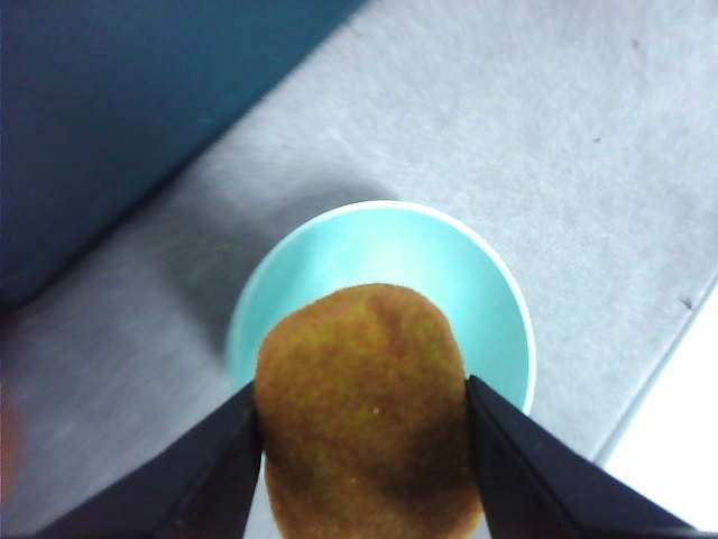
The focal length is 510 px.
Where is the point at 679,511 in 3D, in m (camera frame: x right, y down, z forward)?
(0.167, 0.129, 0.273)

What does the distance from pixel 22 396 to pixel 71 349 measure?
26 mm

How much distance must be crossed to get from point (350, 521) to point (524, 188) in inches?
8.74

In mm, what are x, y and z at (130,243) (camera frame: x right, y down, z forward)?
(-108, -12, 234)

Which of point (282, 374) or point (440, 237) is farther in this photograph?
point (440, 237)

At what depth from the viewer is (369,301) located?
11.6 centimetres

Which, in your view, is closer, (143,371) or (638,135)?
(143,371)

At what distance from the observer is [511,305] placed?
215 millimetres

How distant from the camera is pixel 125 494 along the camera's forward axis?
7.6 centimetres

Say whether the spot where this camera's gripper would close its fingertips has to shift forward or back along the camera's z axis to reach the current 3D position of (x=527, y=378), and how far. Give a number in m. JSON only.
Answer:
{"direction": "forward", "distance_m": 0.085}

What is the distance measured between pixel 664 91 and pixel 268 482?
1.079ft

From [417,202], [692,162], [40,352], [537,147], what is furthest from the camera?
[692,162]

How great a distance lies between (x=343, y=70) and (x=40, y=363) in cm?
20.0

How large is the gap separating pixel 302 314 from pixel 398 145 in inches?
6.84

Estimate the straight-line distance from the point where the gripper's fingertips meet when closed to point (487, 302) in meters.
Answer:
0.12

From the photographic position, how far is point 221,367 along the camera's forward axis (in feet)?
0.77

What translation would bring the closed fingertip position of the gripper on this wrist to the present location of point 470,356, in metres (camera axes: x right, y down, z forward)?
(0.046, 0.010, 0.112)

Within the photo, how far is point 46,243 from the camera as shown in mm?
223

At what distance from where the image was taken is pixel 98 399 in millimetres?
220

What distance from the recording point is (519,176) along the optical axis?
284 mm

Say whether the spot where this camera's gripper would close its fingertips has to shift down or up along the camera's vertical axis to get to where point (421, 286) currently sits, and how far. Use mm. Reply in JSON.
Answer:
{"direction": "up", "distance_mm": 21}

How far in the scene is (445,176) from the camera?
0.27m

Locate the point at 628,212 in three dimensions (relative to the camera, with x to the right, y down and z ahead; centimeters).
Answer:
(15.1, -3.3, 29.6)

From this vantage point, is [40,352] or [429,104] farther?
[429,104]

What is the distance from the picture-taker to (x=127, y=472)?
0.718ft

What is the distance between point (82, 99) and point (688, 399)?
0.35 m

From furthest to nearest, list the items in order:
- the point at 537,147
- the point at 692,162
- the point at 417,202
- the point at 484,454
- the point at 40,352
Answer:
the point at 692,162 → the point at 537,147 → the point at 417,202 → the point at 40,352 → the point at 484,454
